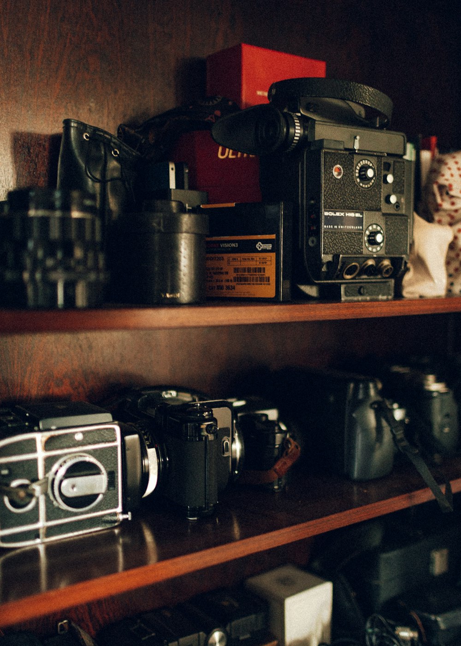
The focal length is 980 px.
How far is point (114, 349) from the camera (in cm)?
123.2
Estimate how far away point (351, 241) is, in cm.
113.6
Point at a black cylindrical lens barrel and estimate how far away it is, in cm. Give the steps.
Position in the image: (159, 256)
Edges: (135, 303), (183, 205)
Apparent span = sqrt((183 - 135)^2 + (303 - 205)^2) = 109 px
Physical span: about 11.3 cm
Depth = focal length * physical span / apparent span = 980 * 11.3 / 109 = 101.6 cm
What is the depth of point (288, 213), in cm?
110.2
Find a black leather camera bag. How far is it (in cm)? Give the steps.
Position in the image: (98, 168)
Edges: (62, 122), (132, 211)
Apparent span = sqrt((132 - 62)^2 + (211 - 122)^2) = 113 px
Physical span: about 12.7 cm
Depth = focal length * physical span / apparent span = 980 * 12.7 / 113 = 110.1 cm
